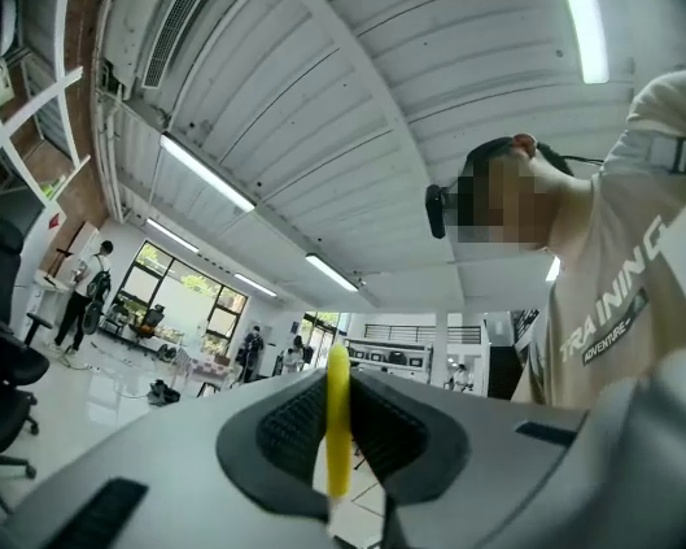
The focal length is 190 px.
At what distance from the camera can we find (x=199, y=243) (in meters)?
3.53

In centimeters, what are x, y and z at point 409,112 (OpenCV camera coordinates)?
(51.0, -123.2, 120.1)

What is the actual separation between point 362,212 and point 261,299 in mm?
5075

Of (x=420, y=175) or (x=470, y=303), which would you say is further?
(x=470, y=303)

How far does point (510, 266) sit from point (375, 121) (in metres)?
2.69

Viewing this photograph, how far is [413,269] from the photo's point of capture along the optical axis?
3.08 metres

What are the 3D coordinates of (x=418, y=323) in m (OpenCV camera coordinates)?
(3.092, 2.024, 7.658)

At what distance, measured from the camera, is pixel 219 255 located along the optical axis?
3791 millimetres

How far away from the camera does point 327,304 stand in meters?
5.32

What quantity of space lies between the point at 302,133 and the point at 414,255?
83.96 inches

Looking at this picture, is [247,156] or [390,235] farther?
[390,235]

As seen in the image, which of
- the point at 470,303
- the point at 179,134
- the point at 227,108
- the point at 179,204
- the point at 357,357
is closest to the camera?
the point at 227,108

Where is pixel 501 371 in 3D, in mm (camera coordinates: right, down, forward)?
(5674, 3471, 5511)

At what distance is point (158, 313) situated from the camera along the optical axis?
3.70m

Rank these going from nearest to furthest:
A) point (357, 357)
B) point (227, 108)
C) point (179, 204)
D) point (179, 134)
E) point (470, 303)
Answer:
point (227, 108) < point (179, 134) < point (179, 204) < point (470, 303) < point (357, 357)

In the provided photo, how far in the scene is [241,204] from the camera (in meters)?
1.94

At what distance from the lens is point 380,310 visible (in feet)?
15.18

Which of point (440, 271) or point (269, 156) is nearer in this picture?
point (269, 156)

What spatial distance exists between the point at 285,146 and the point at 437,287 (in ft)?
10.69

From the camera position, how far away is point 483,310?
10.702ft

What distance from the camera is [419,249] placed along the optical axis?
8.723ft

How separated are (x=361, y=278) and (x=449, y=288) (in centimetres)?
166.5

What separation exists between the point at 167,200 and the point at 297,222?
261.0cm
